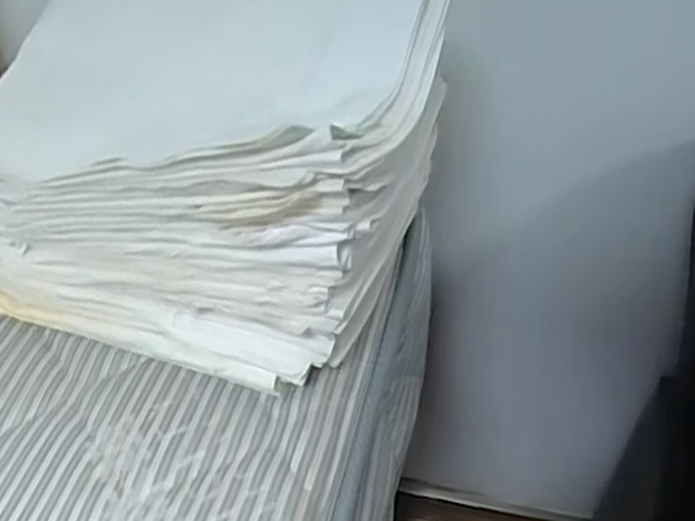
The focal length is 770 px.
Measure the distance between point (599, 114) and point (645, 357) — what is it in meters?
0.580

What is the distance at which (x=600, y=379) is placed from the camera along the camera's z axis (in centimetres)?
107.8

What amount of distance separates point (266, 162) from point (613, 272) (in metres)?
0.614

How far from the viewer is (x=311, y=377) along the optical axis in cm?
48.3

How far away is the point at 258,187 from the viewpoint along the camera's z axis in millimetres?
386

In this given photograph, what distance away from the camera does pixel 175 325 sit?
48.5cm

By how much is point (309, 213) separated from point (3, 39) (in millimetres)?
452

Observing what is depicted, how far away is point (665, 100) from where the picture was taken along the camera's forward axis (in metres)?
0.579

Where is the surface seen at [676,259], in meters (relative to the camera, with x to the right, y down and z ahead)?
(0.370, -0.001, 0.884)

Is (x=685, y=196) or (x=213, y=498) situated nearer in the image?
(x=213, y=498)

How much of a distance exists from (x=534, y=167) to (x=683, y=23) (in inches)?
8.27

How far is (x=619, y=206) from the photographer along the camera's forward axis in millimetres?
755

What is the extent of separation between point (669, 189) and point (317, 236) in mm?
477

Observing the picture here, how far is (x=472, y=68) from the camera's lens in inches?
20.15

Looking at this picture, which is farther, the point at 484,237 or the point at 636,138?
the point at 484,237

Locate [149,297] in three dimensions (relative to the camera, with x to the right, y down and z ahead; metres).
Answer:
(-0.125, 0.023, 0.479)

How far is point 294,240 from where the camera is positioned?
40.8 cm

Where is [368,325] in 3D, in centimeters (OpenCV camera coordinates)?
(1.5, 4.5, 52.8)

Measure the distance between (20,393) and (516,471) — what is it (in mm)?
888

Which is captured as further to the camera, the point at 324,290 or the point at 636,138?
the point at 636,138

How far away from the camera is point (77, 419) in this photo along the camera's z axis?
0.500m

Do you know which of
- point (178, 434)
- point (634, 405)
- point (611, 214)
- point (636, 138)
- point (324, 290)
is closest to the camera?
point (324, 290)

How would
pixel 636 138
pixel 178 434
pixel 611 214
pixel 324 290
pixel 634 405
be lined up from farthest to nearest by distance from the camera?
pixel 634 405 > pixel 611 214 > pixel 636 138 > pixel 178 434 > pixel 324 290
